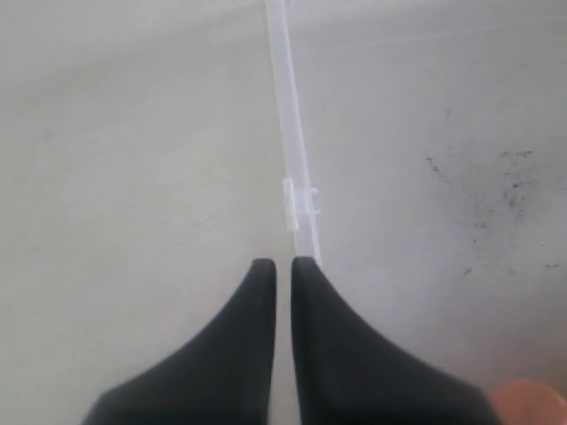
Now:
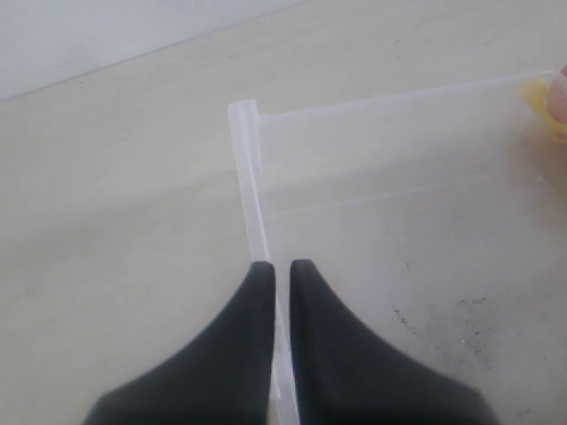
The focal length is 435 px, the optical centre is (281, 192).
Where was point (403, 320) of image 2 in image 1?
[436, 170]
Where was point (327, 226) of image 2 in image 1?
[362, 69]
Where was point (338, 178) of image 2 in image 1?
[381, 15]
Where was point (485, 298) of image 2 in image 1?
[531, 151]
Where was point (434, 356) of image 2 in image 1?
[465, 205]
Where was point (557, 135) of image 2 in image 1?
out of view
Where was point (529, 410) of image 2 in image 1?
[559, 262]
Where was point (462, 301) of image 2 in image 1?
[505, 153]
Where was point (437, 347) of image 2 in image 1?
[469, 197]
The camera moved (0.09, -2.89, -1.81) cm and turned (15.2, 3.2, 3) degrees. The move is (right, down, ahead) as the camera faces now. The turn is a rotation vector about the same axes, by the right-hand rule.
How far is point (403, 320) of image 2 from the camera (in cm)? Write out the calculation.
Match in image 1: (436, 170)
Lens distortion: small
With the camera's turn undone = (436, 170) rotated by (-15.2, -3.2, -3) degrees = (413, 279)
Parallax in y = 279 − 320 = -41 px
Pixels from centre = 279 − 192 = 87 px
Depth = (focal length × move down − pixels from centre × move ahead) / parallax = (435 × (-2.89) − 87 × (-1.81)) / (-41) = (-1257.15 − (-157.47)) / (-41) = -1099.68 / (-41) = 26.8 cm
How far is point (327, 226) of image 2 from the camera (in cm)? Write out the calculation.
Match in image 1: (362, 69)
Lens distortion: small
With the camera's turn undone = (362, 69) rotated by (-15.2, -3.2, -3) degrees = (331, 185)
Parallax in y = 185 − 226 = -41 px
Pixels from centre = 185 − 192 = -7 px
Depth = (focal length × move down − pixels from centre × move ahead) / parallax = (435 × (-2.89) − (-7) × (-1.81)) / (-41) = (-1257.15 − 12.67) / (-41) = -1269.82 / (-41) = 31.0 cm
